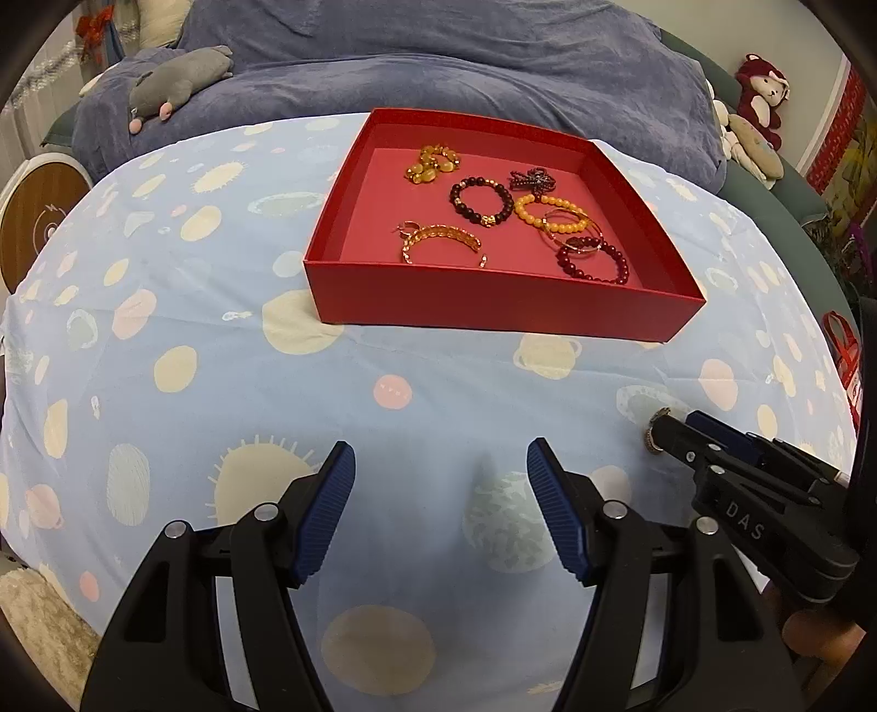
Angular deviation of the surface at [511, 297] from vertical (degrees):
2°
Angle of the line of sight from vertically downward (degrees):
31°
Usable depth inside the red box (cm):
4.8 centimetres
